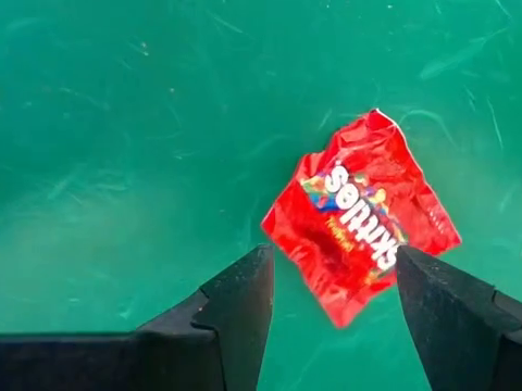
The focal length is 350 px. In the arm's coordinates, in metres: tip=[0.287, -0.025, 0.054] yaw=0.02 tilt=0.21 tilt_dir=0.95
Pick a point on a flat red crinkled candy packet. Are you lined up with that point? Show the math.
Flat red crinkled candy packet: at (361, 212)
Where the gripper would land: (315, 224)
Offset right in the image ~ 0.021 m
Offset up in the image ~ 0.004 m
Image right, in the arm's axes = (cos(yaw), sin(yaw)) = (cos(0.02), sin(0.02)) = (1.000, 0.020)
Image up, in the arm's axes = (-sin(yaw), cos(yaw)) = (-0.020, 1.000)
Move = offset right * image right + offset up * image up = 0.021 * (1.000, 0.020) + 0.004 * (-0.020, 1.000) = (0.021, 0.004) m
Target = tip + move = (0.287, -0.025) + (0.021, 0.004) = (0.308, -0.021) m
Length of the move = sqrt(0.021**2 + 0.004**2) = 0.021 m
Lined up (within 0.02 m)? 0.021 >= 0.02, so no
